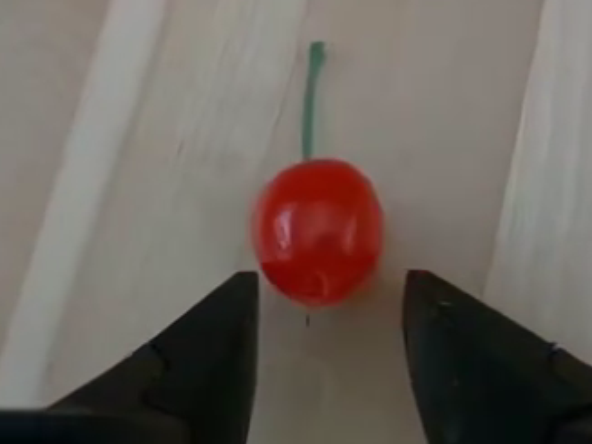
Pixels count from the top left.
pre-approach TCP alignment for the red cherry at [319, 209]:
0.2 in left and 0.8 in up
measured depth of the red cherry at [319, 209]:
3.8 in
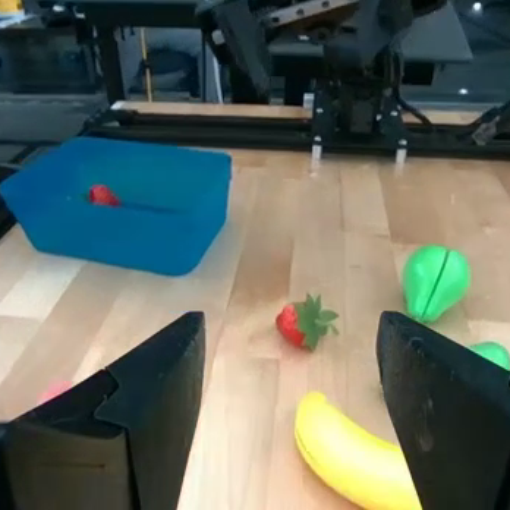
pre-approach TCP alignment for the banana at [356, 460]:
1.7 in right and 5.2 in down
measured depth of the small red toy strawberry at [304, 320]:
13.1 in
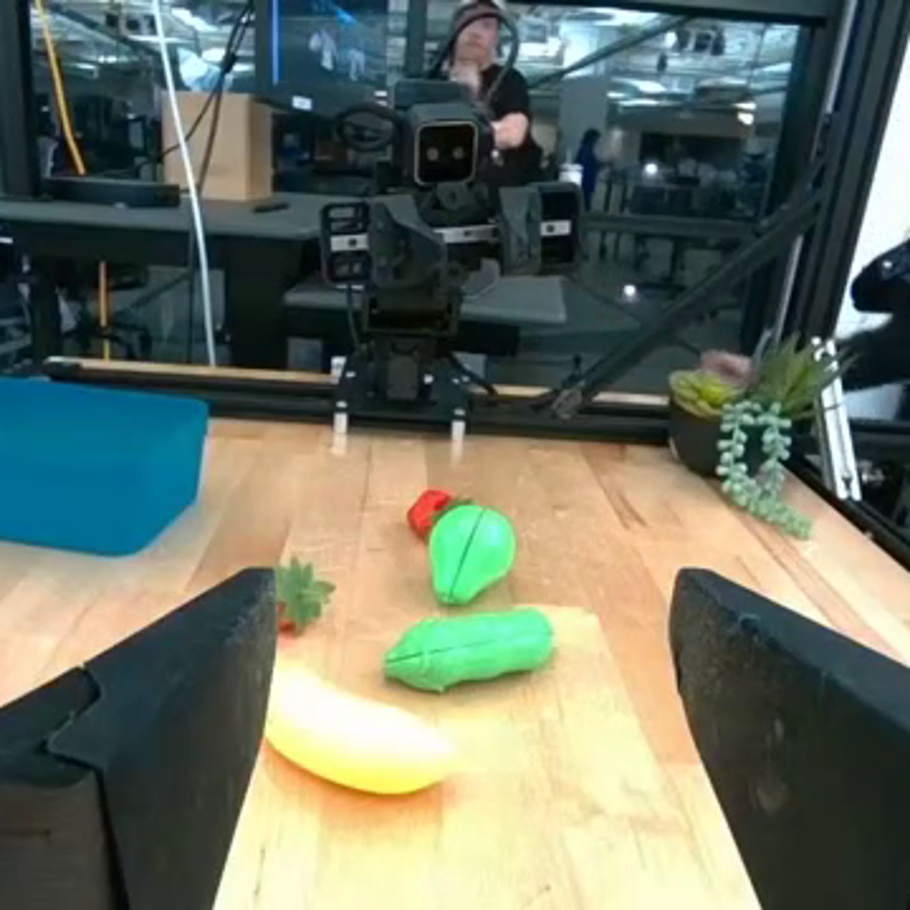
pre-approach TCP alignment for the banana at [342, 734]:
1.4 in left and 6.1 in down
measured depth of the banana at [342, 734]:
12.7 in
